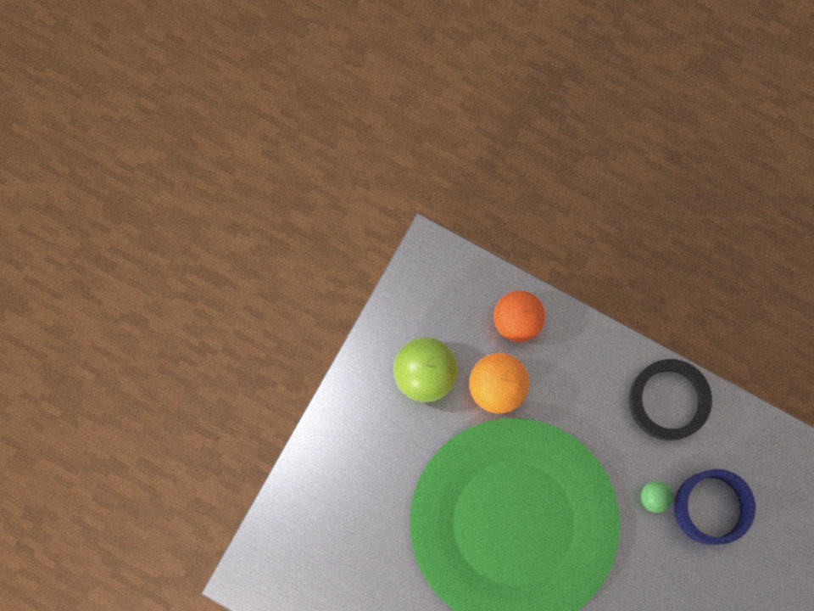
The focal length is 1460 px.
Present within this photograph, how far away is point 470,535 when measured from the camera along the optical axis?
1854 mm

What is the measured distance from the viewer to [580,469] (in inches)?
73.27

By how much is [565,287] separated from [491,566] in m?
0.92

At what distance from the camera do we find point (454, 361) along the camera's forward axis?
184.2 cm

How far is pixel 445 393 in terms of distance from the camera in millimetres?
1844

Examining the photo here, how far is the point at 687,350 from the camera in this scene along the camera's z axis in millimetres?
2651

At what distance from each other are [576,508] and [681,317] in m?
0.88

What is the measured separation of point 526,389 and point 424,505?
0.644 ft

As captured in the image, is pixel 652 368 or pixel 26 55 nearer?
pixel 652 368

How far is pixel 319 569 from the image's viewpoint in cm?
184.9

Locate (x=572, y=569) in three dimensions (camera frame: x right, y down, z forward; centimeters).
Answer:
(20.9, 33.2, 184.2)

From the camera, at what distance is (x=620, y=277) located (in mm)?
2674

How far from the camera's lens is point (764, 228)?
105.96 inches

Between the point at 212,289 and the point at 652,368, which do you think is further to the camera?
the point at 212,289

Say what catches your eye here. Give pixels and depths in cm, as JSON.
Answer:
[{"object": "ball", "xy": [656, 496], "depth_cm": 182.8}]

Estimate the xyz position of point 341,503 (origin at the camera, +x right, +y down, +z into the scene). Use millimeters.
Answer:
(-84, 252, 1864)

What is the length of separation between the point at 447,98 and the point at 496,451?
1.04 metres
